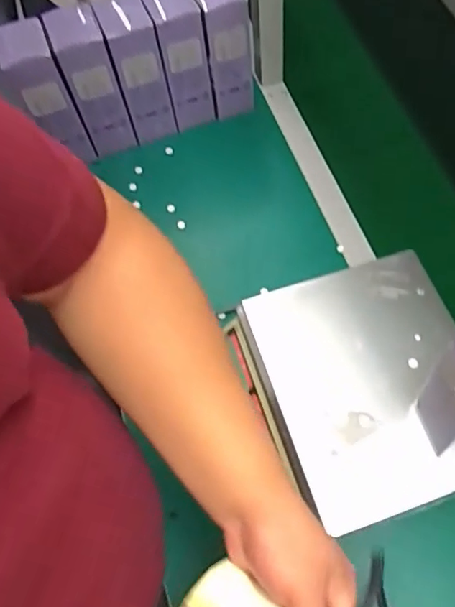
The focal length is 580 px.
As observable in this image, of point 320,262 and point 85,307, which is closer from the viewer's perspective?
point 85,307

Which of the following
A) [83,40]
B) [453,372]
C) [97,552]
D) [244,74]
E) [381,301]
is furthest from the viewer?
[244,74]

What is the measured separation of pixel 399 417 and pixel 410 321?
4.49 inches

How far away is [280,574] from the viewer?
15.10 inches

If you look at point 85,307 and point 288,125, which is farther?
point 288,125

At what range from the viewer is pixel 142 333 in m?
0.411

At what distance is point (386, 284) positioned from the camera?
0.663 m

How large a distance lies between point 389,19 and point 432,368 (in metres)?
0.930

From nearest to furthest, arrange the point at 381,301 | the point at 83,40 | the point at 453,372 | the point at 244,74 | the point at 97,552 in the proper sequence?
the point at 97,552, the point at 453,372, the point at 381,301, the point at 83,40, the point at 244,74

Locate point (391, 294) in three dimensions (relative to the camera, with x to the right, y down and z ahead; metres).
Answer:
(0.190, -0.011, 0.656)

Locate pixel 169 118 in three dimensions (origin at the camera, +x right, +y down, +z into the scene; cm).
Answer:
(-8.6, -28.4, 91.3)

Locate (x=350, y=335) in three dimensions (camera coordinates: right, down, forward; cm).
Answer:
(13.8, 3.5, 63.4)

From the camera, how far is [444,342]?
611mm

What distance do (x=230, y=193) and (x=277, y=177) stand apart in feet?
0.247

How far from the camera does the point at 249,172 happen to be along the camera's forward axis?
2.947 ft

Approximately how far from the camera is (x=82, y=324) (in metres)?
0.433

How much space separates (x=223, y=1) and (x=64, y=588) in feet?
2.471

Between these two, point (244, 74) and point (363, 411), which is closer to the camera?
point (363, 411)

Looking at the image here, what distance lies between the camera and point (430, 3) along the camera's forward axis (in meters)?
1.110

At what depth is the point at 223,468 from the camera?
402mm

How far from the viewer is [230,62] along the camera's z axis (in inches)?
33.35

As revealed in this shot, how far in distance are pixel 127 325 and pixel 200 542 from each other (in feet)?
1.194

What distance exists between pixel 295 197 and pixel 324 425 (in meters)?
0.405
